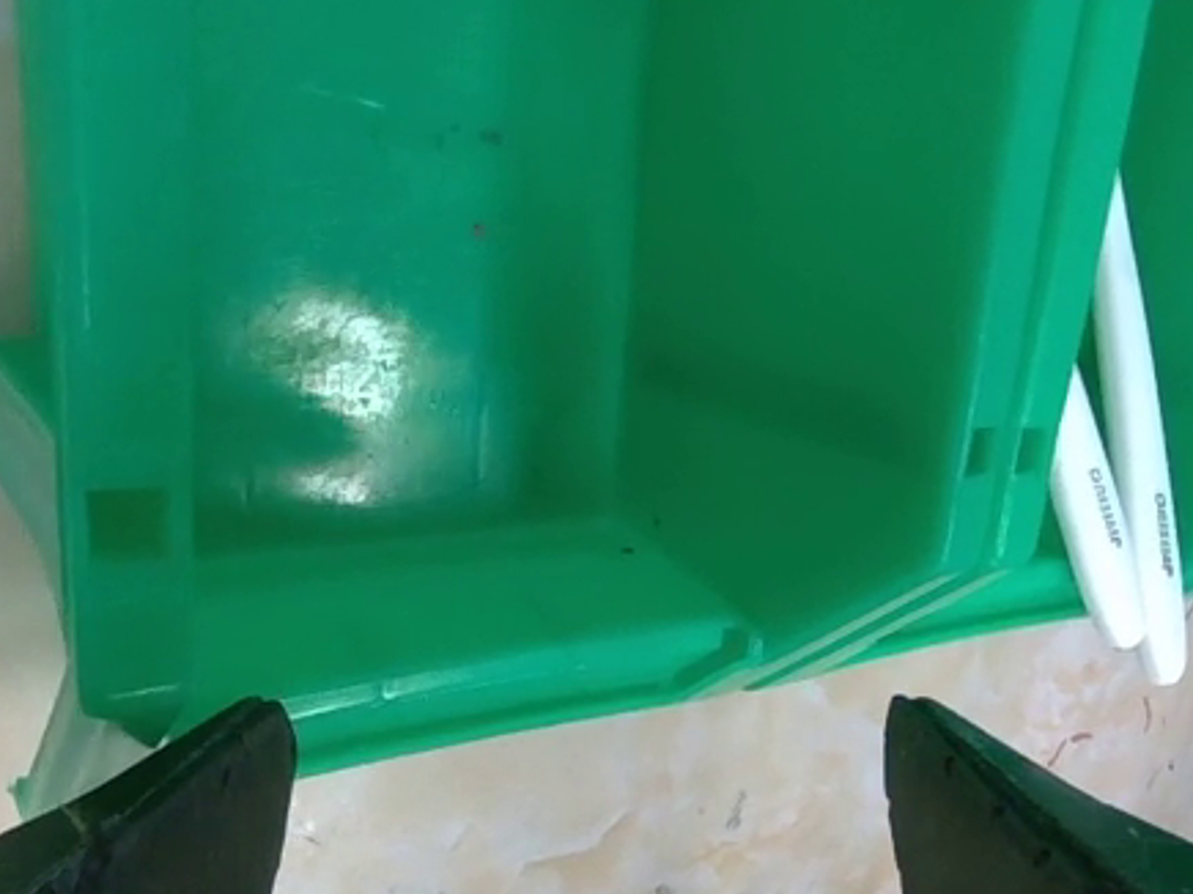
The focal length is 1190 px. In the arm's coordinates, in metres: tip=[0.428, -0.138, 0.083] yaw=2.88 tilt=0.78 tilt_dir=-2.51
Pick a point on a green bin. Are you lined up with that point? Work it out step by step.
Green bin: pixel (363, 604)
Going straight down, the gripper lands at: (484, 666)
Offset right in the picture ≈ -0.010 m
Offset up in the picture ≈ 0.006 m
Picture right, in the arm's axes = (cos(yaw), sin(yaw)) = (cos(2.88), sin(2.88)) = (-0.966, 0.259)
Picture up, in the arm's axes = (-sin(yaw), cos(yaw)) = (-0.259, -0.966)
Move = offset right × picture right + offset up × picture up = -0.010 × (-0.966, 0.259) + 0.006 × (-0.259, -0.966) = (0.008, -0.008) m
Target = tip + move = (0.428, -0.138) + (0.008, -0.008) = (0.436, -0.146) m
Length of the move = √(0.008² + (-0.008)²) = 0.011 m
Lined up (within 0.02 m)? 0.011 < 0.02, so yes
